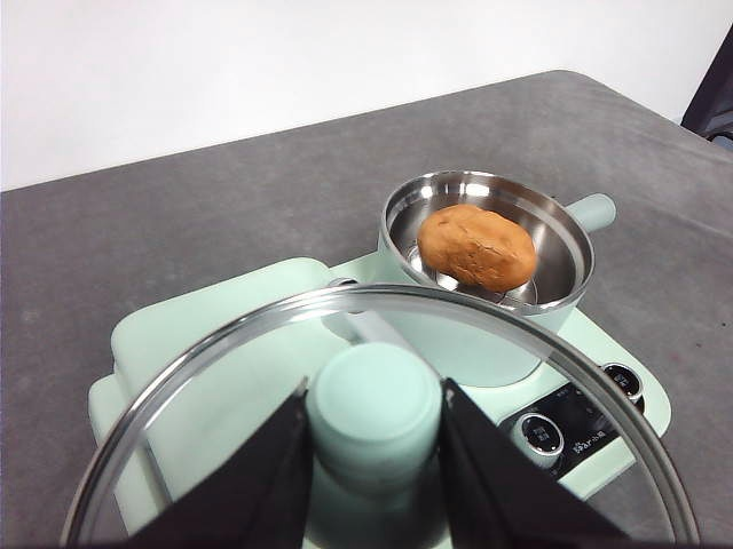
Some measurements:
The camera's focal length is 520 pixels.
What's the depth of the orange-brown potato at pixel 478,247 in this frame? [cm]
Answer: 38.3 centimetres
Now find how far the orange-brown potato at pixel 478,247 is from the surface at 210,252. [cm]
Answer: 29.0 centimetres
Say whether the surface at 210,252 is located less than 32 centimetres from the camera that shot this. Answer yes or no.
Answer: no
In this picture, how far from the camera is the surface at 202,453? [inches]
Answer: 11.7 inches
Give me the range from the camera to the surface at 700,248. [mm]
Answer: 641 millimetres
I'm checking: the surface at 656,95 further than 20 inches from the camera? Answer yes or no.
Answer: yes
